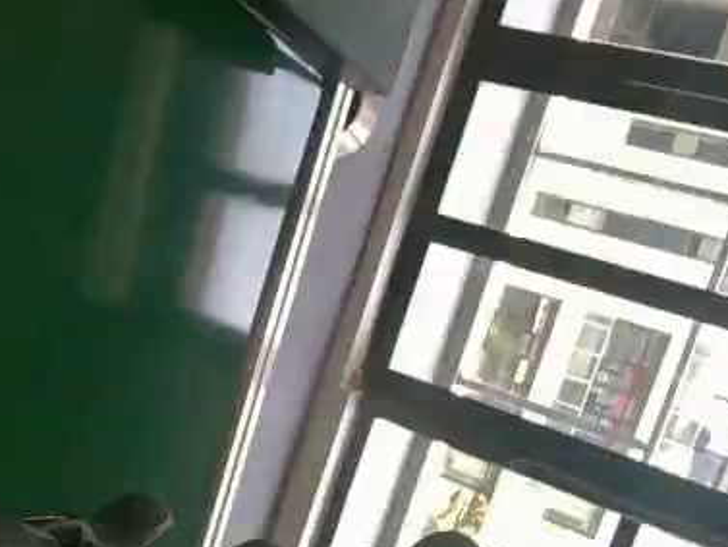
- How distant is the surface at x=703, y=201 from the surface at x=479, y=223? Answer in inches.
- Roughly 24.8 in.
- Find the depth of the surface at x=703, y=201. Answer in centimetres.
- Roughly 251.5 cm.
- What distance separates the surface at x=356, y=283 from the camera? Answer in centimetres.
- Roughly 236.5 cm.
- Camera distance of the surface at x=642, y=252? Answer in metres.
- Roughly 2.550 m.
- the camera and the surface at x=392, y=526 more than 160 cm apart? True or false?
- True.
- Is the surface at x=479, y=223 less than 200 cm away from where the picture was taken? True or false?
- False.
